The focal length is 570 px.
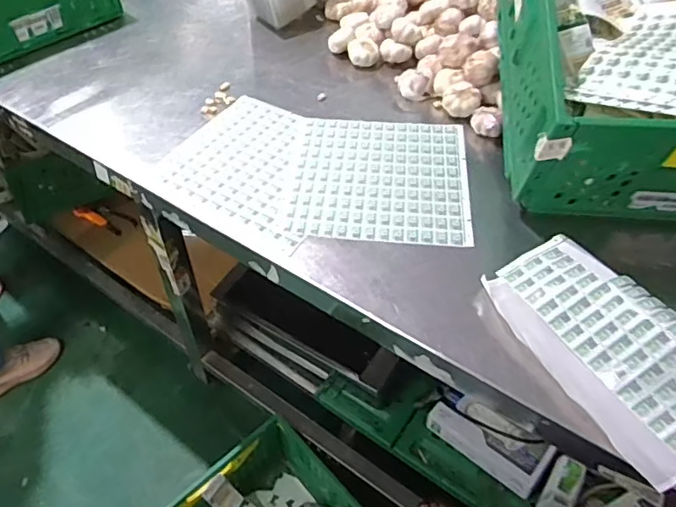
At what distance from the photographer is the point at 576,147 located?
2.285 ft

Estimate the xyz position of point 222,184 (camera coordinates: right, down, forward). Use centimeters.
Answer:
(-18.6, -11.1, 88.3)

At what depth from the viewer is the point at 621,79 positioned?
2.398 ft

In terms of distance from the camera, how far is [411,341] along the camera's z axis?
2.339 ft

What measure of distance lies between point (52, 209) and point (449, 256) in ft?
3.998

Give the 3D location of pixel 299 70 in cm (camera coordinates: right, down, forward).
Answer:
(-7.9, -36.2, 110.4)

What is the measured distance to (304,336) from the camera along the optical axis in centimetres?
128.1

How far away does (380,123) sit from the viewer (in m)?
0.978

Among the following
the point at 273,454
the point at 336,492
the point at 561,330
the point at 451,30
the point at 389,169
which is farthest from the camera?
the point at 273,454

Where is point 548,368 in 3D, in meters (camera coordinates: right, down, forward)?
(0.233, 0.128, 0.675)

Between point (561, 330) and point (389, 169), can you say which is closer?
point (561, 330)

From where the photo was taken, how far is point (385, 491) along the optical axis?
116.4cm

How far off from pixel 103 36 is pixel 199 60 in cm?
26.0

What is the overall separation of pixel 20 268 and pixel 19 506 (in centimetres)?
77.2

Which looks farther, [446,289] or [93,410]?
[93,410]

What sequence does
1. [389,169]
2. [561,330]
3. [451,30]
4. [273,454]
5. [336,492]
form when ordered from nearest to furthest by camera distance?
1. [561,330]
2. [389,169]
3. [451,30]
4. [336,492]
5. [273,454]

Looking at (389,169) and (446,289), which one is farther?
(389,169)

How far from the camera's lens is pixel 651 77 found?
72.1 centimetres

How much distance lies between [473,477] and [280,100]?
0.821 metres

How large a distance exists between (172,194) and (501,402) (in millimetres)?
551

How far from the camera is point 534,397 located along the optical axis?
672 millimetres

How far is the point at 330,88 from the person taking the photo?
3.436 ft

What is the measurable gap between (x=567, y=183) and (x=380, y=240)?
25.0 centimetres
